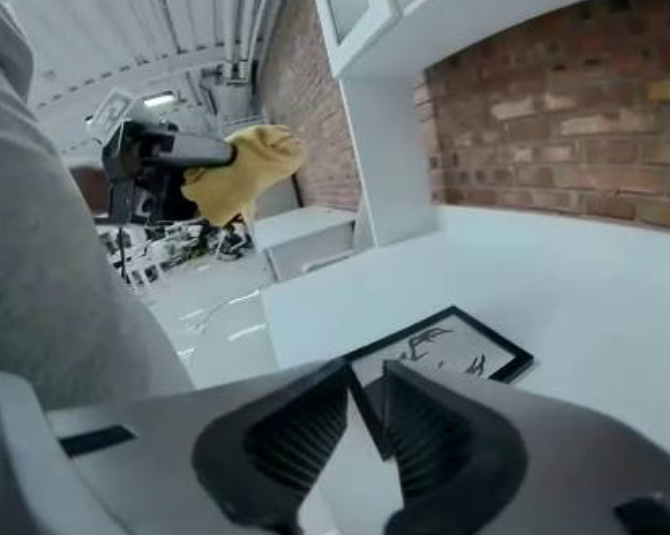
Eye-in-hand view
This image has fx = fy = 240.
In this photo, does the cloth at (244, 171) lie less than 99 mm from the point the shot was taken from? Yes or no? No.
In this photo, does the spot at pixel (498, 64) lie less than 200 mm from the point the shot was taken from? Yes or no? No.
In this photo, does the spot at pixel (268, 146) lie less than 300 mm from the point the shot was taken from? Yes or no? Yes.
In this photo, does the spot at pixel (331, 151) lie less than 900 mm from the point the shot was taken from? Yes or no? No.
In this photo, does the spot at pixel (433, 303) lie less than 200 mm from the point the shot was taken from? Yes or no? No.
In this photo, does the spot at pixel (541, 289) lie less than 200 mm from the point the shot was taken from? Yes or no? No.
